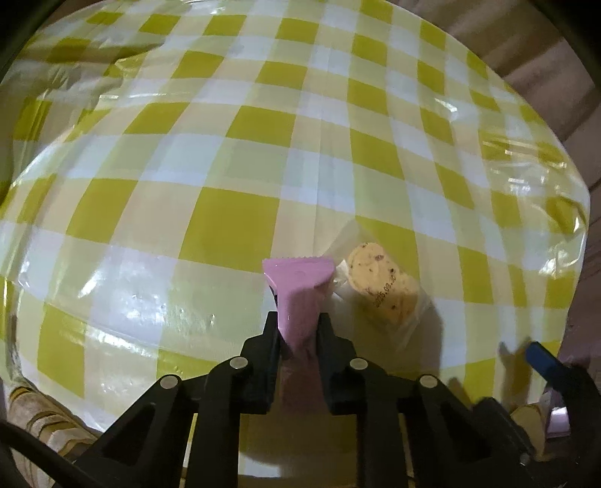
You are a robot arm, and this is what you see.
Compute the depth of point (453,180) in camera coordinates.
221 mm
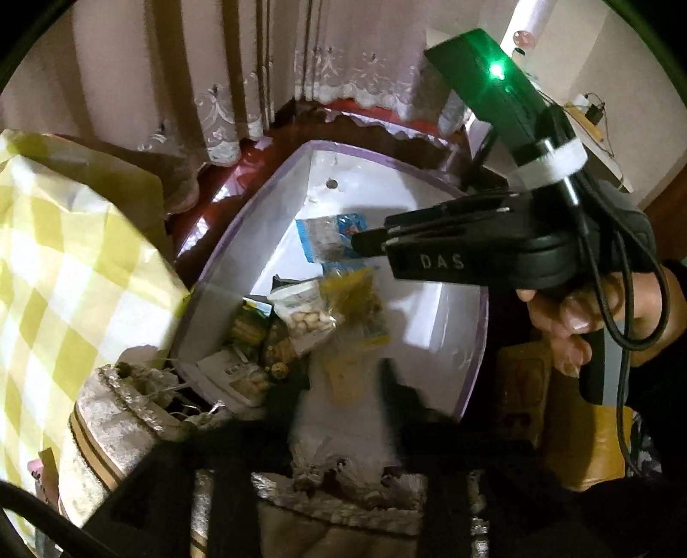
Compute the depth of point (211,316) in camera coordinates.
242 mm
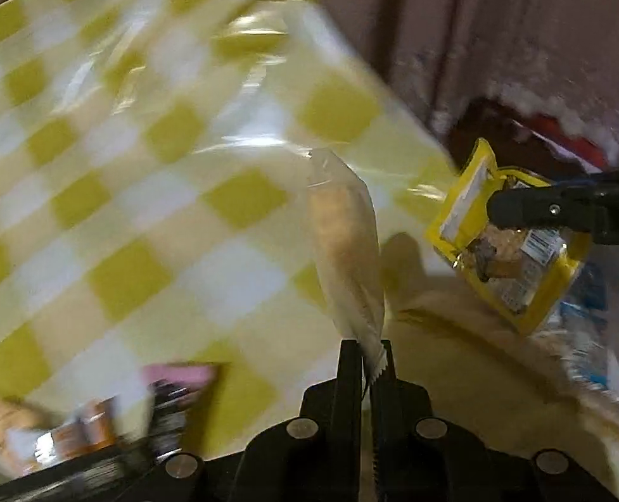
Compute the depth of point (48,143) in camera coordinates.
348 mm
